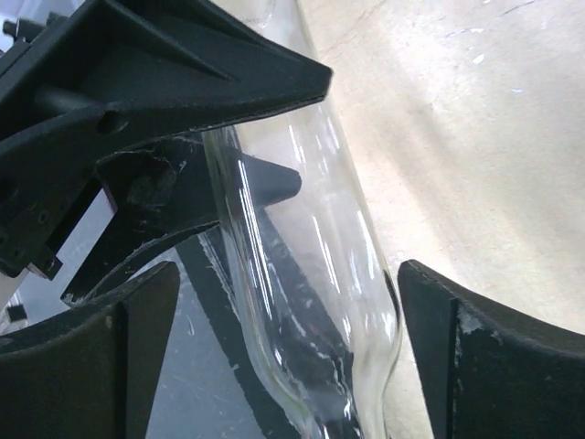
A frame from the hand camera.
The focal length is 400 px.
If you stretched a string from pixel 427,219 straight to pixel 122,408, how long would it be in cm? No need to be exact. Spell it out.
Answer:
Twenty-eight centimetres.
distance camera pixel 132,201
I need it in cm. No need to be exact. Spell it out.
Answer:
Nineteen centimetres.
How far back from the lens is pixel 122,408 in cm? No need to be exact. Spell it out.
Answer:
Ten centimetres.
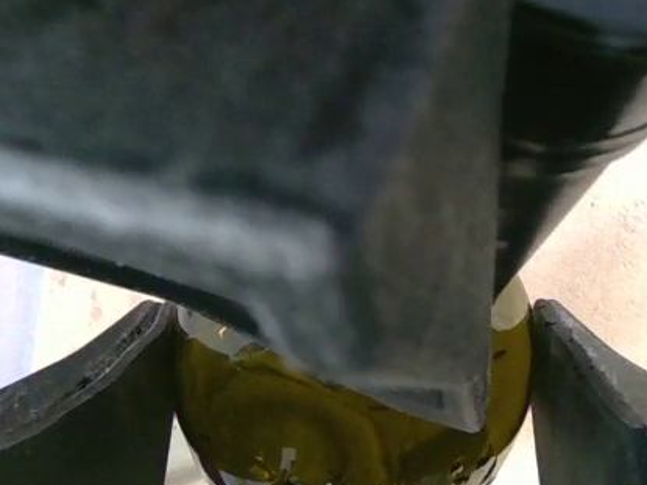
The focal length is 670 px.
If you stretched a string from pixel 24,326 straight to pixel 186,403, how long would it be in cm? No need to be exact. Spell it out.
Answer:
Sixty-three centimetres.
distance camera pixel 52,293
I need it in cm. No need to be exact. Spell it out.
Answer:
Sixty-six centimetres.
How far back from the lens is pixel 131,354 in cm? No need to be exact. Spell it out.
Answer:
Eleven centimetres.
